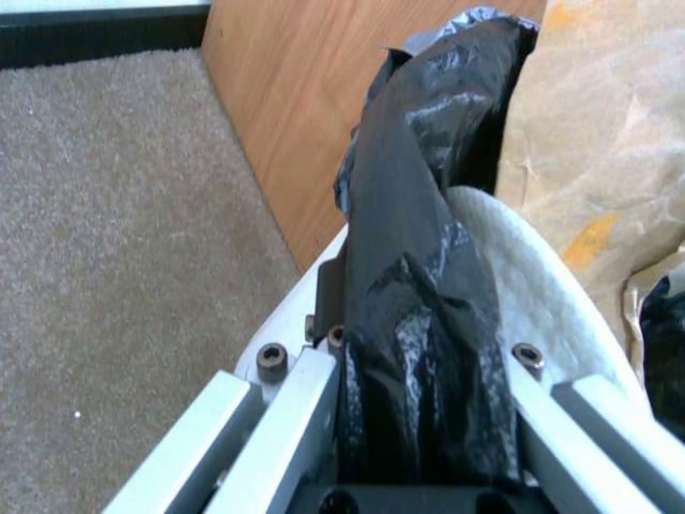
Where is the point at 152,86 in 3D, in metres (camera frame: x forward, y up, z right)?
(0.466, 0.171, -0.256)

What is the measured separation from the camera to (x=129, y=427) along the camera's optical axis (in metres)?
0.354

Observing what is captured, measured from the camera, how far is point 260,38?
43.1 centimetres

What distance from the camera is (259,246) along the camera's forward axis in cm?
49.6

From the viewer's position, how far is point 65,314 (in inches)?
13.73

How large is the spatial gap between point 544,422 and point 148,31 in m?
0.543

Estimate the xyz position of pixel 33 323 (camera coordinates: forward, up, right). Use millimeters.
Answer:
(333, -50, -299)

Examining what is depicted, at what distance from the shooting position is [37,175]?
36.6 cm

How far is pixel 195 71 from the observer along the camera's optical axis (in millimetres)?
510

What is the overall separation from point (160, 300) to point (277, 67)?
252mm

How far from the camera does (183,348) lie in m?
0.403

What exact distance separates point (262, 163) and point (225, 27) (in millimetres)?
145

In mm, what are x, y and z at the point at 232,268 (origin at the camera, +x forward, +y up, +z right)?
(464, -13, -146)

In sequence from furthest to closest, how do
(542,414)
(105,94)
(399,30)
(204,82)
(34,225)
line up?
(204,82) > (105,94) > (34,225) > (399,30) > (542,414)

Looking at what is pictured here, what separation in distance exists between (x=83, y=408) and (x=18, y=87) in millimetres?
273

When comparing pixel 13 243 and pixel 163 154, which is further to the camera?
pixel 163 154

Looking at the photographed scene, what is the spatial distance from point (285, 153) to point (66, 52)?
26.6 centimetres

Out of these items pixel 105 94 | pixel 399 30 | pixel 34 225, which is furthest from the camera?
pixel 105 94

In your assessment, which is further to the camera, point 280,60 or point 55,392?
point 280,60

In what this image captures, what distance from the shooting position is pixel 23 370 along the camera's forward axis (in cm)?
32.0

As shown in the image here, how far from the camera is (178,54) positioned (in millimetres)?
501

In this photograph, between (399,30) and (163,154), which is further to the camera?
(163,154)
